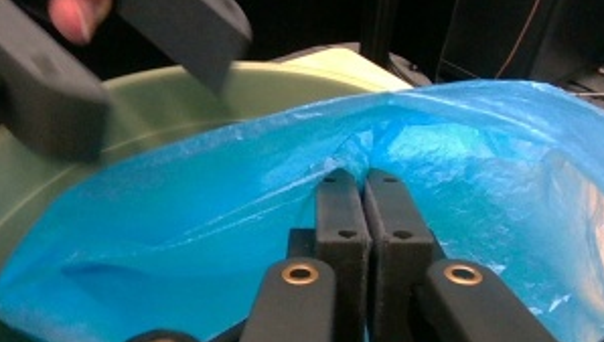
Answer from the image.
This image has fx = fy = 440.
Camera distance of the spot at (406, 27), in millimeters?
Roughly 1581 millimeters.

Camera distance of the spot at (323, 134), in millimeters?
Roughly 134 millimeters.

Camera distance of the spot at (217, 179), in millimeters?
Roughly 142 millimeters.

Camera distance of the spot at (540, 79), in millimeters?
Roughly 1561 millimeters.

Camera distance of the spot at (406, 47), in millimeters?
Roughly 1616 millimeters.

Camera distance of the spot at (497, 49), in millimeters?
Roughly 1452 millimeters.

